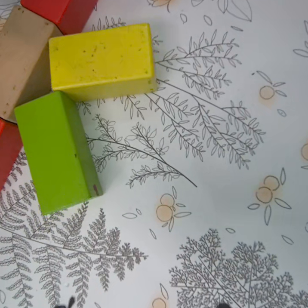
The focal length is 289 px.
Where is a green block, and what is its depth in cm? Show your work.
Pixel: (56, 152)
Edge pixels: (40, 97), (73, 205)
Size in the image = √((73 − 40)² + (205 − 97)²) = 113 px
Actual size ≈ 6.1 cm
Distance from the camera = focal length × actual size ÷ size in the image = 289 × 6.1 ÷ 113 = 15.6 cm
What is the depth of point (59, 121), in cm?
16.5
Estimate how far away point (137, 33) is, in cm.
16.3
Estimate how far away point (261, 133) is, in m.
0.179
